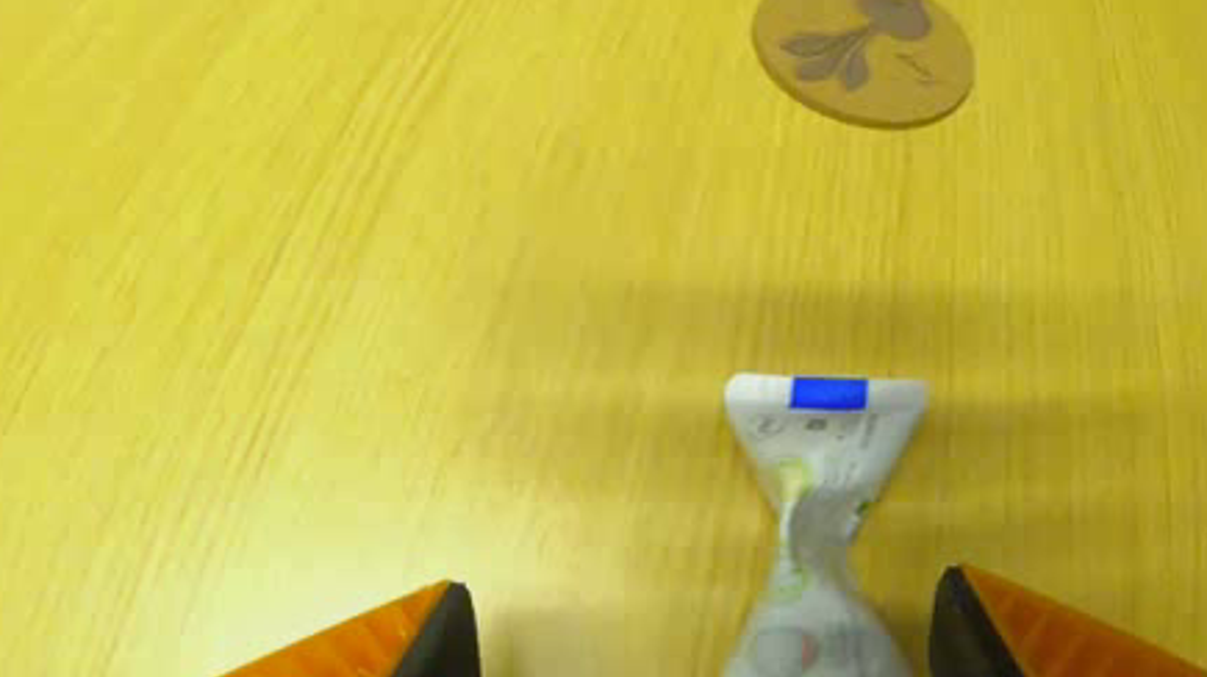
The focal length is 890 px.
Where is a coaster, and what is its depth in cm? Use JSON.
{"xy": [867, 51], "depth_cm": 30.1}
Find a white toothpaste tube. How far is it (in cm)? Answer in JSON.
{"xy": [831, 439], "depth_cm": 19.7}
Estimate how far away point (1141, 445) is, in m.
0.230
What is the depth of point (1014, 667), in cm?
10.9
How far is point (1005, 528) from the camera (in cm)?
21.2
